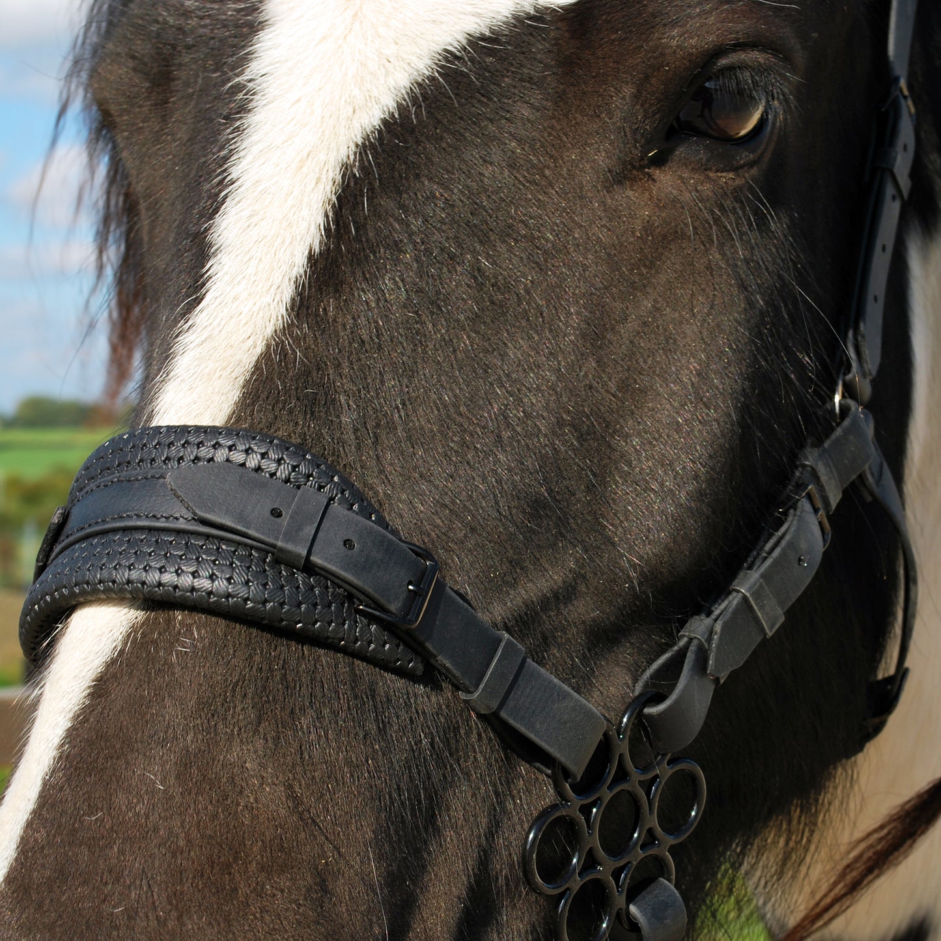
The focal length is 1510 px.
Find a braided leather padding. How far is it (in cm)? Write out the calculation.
Location: (209, 557)
Endpoints: (45, 546), (423, 661)
Span in pixels = sqrt((423 - 45)^2 + (661 - 546)^2) = 395 px
Real span: about 15.4 cm
Depth = focal length * real span / span in pixels = 1510 * 15.4 / 395 = 58.9 cm
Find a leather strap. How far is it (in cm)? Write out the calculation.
Location: (298, 551)
Endpoints: (77, 484), (604, 720)
Span in pixels = sqrt((604 - 77)^2 + (720 - 484)^2) = 577 px
Real span: about 22.6 cm
Depth = focal length * real span / span in pixels = 1510 * 22.6 / 577 = 59.1 cm
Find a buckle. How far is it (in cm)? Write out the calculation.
Location: (414, 589)
Endpoints: (389, 623), (435, 558)
Span in pixels = sqrt((435 - 389)^2 + (623 - 558)^2) = 80 px
Real span: about 3.1 cm
Depth = focal length * real span / span in pixels = 1510 * 3.1 / 80 = 58.5 cm
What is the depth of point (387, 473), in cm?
60.7
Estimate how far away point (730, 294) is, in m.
0.668
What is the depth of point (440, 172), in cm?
62.9
